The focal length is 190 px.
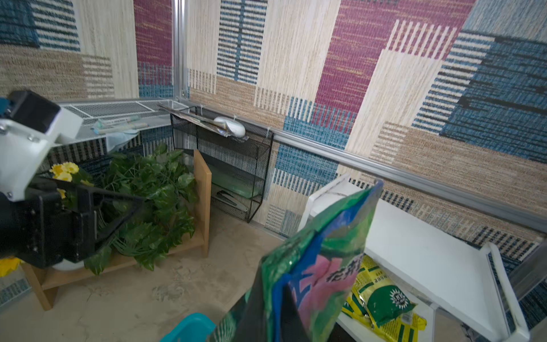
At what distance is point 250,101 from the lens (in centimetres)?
68.1

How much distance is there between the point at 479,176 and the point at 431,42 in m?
0.359

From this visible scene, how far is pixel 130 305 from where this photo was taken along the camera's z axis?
48.0 centimetres

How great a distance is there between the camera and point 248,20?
1.925 ft

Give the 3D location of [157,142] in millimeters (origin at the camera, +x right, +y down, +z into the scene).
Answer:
(-446, -101, 762)

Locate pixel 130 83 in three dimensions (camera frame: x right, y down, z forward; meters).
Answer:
(-0.430, -0.246, 0.589)

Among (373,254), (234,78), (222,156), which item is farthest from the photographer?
(222,156)

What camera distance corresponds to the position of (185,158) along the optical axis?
2.190ft

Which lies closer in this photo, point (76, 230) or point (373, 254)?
point (76, 230)

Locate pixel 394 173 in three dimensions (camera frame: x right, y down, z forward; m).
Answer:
(0.367, 0.012, 0.567)

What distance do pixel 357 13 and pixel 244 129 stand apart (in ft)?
1.383

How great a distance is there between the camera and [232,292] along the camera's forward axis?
56.3 cm

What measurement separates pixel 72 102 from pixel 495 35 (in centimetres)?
97.7

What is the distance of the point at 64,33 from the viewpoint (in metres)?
0.424

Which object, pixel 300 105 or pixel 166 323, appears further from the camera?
pixel 300 105

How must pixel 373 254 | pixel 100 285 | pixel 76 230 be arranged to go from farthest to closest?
pixel 100 285, pixel 373 254, pixel 76 230

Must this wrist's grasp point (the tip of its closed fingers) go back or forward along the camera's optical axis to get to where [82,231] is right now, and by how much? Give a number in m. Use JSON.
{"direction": "forward", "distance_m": 0.084}

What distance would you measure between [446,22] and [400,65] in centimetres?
10.8

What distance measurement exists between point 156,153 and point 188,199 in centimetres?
15.7

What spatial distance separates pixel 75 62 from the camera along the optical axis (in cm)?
45.6

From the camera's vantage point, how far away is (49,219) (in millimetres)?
169

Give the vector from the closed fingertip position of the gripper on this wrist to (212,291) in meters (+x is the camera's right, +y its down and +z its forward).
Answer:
(-0.169, 0.277, 0.459)

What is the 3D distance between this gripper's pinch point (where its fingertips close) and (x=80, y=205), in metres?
0.200

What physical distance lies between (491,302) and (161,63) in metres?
0.951

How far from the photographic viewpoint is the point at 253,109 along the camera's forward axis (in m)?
0.687

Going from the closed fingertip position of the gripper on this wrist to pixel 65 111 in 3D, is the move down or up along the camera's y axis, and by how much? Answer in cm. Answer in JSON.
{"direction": "up", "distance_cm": 10.3}
